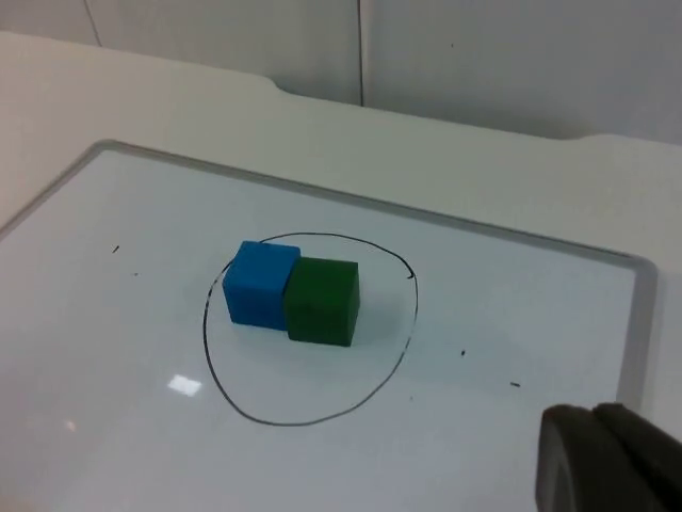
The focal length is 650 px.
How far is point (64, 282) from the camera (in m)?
0.583
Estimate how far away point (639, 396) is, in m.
0.469
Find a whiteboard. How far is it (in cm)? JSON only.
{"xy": [117, 418], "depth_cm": 47.7}
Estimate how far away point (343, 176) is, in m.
0.681
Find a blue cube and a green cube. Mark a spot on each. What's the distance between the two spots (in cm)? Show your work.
Blue cube: pixel (257, 276), depth ≈ 50.0 cm
Green cube: pixel (323, 287), depth ≈ 48.7 cm
Difference in the image plane ≈ 5.2 cm
Depth difference = 50.0 - 48.7 = 1.3 cm
Straight-line distance = √(difference in the image plane² + depth difference²) = √(5.2² + 1.3²) = 5.4 cm
